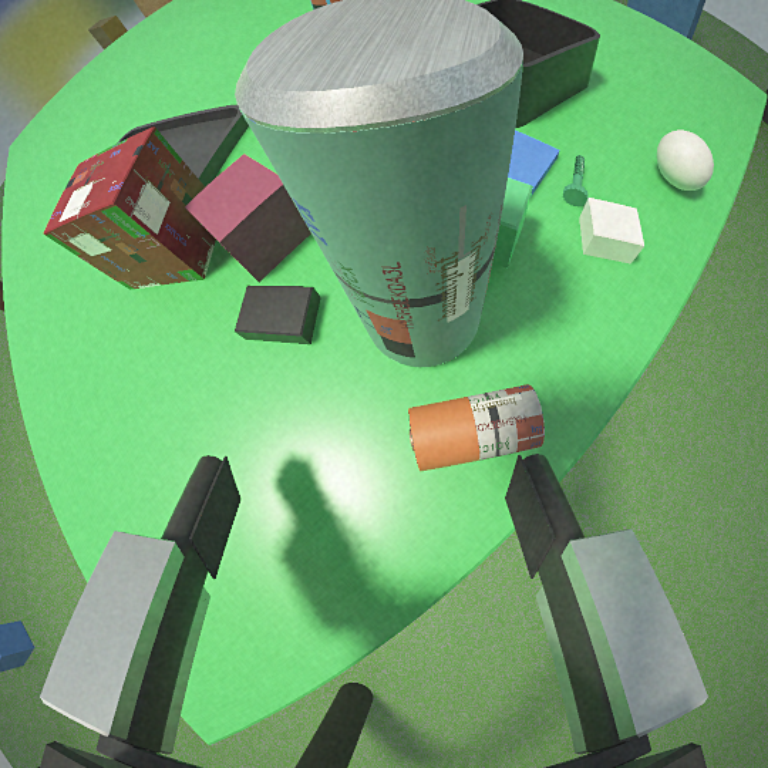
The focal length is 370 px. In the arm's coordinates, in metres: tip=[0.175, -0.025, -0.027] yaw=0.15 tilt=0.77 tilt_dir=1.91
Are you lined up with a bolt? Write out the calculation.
Bolt: pixel (575, 191)
Where the gripper would land, going straight down: (384, 479)
Error right in the picture ≈ 0.106 m
Error up in the picture ≈ 0.141 m
Picture right, in the arm's axes = (cos(yaw), sin(yaw)) = (cos(0.15), sin(0.15)) = (0.989, 0.149)
Picture up, in the arm's axes = (-sin(yaw), cos(yaw)) = (-0.149, 0.989)
Move = error right × picture right + error up × picture up = 0.106 × (0.989, 0.149) + 0.141 × (-0.149, 0.989) = (0.084, 0.155) m
Target = tip + move = (0.175, -0.025) + (0.084, 0.155) = (0.259, 0.130) m
Length of the move = √(0.084² + 0.155²) = 0.176 m
Lined up (within 0.02 m)? 0.176 ≥ 0.02, so no
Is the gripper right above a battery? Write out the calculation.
Battery: pixel (475, 427)
Where the gripper would land, going straight down: (384, 479)
Error right in the picture ≈ 0.037 m
Error up in the picture ≈ 0.020 m
Picture right, in the arm's axes = (cos(yaw), sin(yaw)) = (cos(0.15), sin(0.15)) = (0.989, 0.149)
Picture up, in the arm's axes = (-sin(yaw), cos(yaw)) = (-0.149, 0.989)
Move = error right × picture right + error up × picture up = 0.037 × (0.989, 0.149) + 0.020 × (-0.149, 0.989) = (0.034, 0.025) m
Target = tip + move = (0.175, -0.025) + (0.034, 0.025) = (0.209, 0.000) m
Length of the move = √(0.034² + 0.025²) = 0.042 m
Lined up (within 0.02 m)? 0.042 ≥ 0.02, so no
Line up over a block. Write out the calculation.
Block: pixel (279, 313)
Where the gripper would land, going straight down: (384, 479)
Error right in the picture ≈ -0.047 m
Error up in the picture ≈ 0.076 m
Picture right, in the arm's axes = (cos(yaw), sin(yaw)) = (cos(0.15), sin(0.15)) = (0.989, 0.149)
Picture up, in the arm's axes = (-sin(yaw), cos(yaw)) = (-0.149, 0.989)
Move = error right × picture right + error up × picture up = -0.047 × (0.989, 0.149) + 0.076 × (-0.149, 0.989) = (-0.058, 0.068) m
Target = tip + move = (0.175, -0.025) + (-0.058, 0.068) = (0.117, 0.043) m
Length of the move = √((-0.058)² + 0.068²) = 0.089 m
Lined up before the move (within 0.02 m)? 0.089 ≥ 0.02, so no
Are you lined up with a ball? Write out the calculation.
Ball: pixel (684, 160)
Where the gripper would land, going straight down: (384, 479)
Error right in the picture ≈ 0.183 m
Error up in the picture ≈ 0.161 m
Picture right, in the arm's axes = (cos(yaw), sin(yaw)) = (cos(0.15), sin(0.15)) = (0.989, 0.149)
Picture up, in the arm's axes = (-sin(yaw), cos(yaw)) = (-0.149, 0.989)
Move = error right × picture right + error up × picture up = 0.183 × (0.989, 0.149) + 0.161 × (-0.149, 0.989) = (0.157, 0.186) m
Target = tip + move = (0.175, -0.025) + (0.157, 0.186) = (0.332, 0.161) m
Length of the move = √(0.157² + 0.186²) = 0.243 m
Lined up (within 0.02 m)? 0.243 ≥ 0.02, so no
